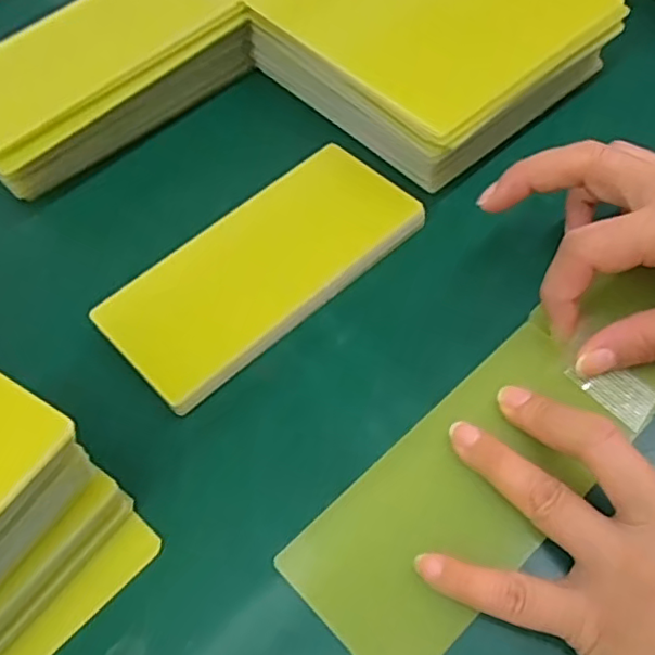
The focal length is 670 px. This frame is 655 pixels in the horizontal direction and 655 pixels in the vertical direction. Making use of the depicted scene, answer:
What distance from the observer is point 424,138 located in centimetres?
30.1

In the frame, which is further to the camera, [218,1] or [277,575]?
[218,1]

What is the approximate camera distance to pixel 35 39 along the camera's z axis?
37.6cm

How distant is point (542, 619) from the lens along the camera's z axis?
0.205 meters

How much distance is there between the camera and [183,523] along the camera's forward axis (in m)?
0.260

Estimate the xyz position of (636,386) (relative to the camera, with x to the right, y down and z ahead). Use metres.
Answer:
(0.127, 0.025, 0.254)

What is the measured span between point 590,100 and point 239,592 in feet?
0.977

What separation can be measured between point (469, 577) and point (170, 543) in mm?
112

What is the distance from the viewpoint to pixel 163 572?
25.1cm

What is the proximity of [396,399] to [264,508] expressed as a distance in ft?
0.219

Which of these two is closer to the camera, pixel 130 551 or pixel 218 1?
pixel 130 551

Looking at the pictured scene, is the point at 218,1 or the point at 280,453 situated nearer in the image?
the point at 280,453

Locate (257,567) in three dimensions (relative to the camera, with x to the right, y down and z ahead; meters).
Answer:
(-0.023, 0.089, 0.245)

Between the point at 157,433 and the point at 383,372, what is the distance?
9.4 cm

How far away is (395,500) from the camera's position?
24.6 cm

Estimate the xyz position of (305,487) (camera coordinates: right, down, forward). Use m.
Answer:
(-0.006, 0.063, 0.258)

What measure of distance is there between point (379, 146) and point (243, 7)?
10.0cm

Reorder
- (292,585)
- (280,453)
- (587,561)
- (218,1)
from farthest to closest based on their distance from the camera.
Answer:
(218,1), (280,453), (292,585), (587,561)

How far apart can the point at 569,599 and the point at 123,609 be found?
15.7 cm

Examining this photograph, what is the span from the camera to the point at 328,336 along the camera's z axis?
291 mm

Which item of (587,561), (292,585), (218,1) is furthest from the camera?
(218,1)

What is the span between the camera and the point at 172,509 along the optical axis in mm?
263

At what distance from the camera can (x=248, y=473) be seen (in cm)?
26.6
